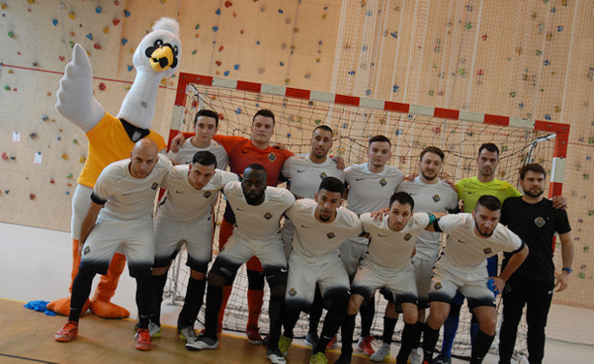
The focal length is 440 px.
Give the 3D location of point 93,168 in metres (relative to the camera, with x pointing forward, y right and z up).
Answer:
(3.57, -1.64, 0.11)

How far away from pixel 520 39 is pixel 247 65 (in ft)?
13.8

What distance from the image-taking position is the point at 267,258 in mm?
3266

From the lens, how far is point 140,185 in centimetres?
314

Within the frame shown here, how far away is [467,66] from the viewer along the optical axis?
6523 millimetres

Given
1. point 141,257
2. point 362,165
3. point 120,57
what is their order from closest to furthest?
1. point 141,257
2. point 362,165
3. point 120,57

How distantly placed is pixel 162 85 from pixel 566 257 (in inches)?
244

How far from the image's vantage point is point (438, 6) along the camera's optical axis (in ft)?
21.4

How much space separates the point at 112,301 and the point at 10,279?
105 centimetres

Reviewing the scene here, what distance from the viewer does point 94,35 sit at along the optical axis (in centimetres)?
725

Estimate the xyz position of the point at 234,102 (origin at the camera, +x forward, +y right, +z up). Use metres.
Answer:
(6.91, -0.98, 1.25)

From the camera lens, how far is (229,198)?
10.6 ft

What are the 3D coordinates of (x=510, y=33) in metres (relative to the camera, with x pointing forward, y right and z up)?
(6.64, 3.20, 2.23)

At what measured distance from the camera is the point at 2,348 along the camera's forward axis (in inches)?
107

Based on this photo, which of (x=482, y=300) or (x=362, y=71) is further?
(x=362, y=71)

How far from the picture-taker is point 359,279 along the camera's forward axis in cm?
329

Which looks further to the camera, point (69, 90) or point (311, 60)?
point (311, 60)

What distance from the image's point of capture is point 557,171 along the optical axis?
3955mm

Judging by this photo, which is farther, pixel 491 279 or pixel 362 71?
pixel 362 71

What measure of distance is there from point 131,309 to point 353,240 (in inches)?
82.2

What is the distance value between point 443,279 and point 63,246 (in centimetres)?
529

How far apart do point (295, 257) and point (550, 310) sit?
4733 mm

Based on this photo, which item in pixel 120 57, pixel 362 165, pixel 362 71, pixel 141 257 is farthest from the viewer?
pixel 120 57
